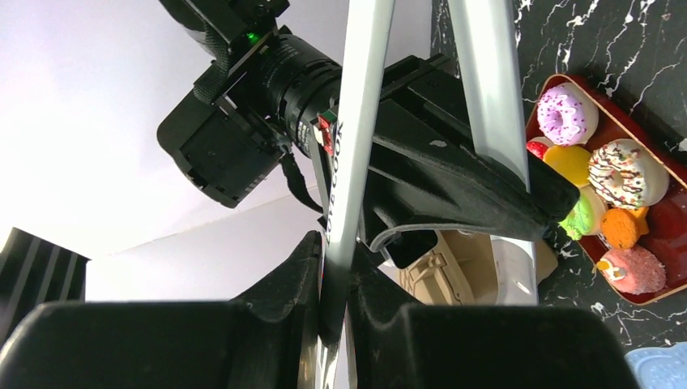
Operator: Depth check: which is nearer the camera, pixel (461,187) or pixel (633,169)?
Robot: Looks like pixel (461,187).
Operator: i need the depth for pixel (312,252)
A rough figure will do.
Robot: It's 0.12 m away.
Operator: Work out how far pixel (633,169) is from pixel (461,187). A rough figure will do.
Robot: Approximately 0.29 m.
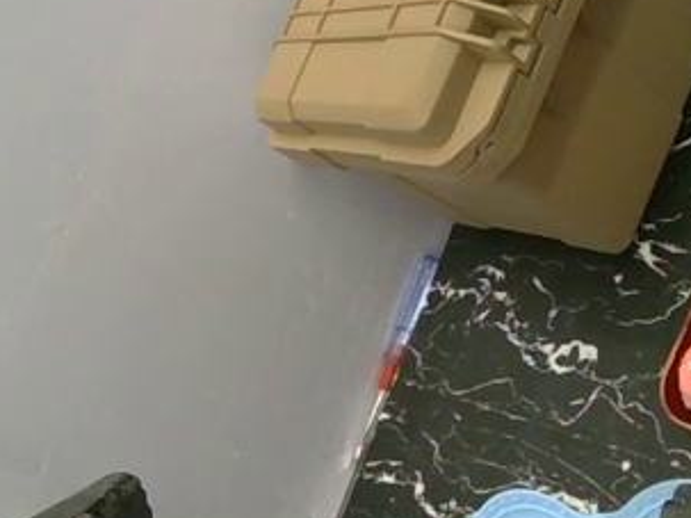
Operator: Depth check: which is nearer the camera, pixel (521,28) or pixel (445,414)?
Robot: Looks like pixel (521,28).
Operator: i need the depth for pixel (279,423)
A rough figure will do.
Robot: It's 0.80 m away.
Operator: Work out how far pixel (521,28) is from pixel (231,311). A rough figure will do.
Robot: Approximately 0.33 m.
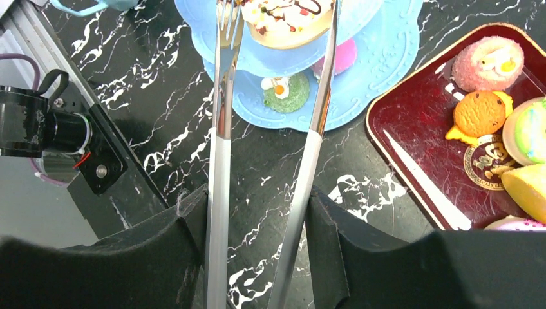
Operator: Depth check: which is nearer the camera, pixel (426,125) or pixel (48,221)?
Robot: Looks like pixel (426,125).
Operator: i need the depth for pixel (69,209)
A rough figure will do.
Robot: It's 0.44 m away.
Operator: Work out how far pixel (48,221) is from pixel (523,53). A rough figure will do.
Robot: Approximately 0.68 m.
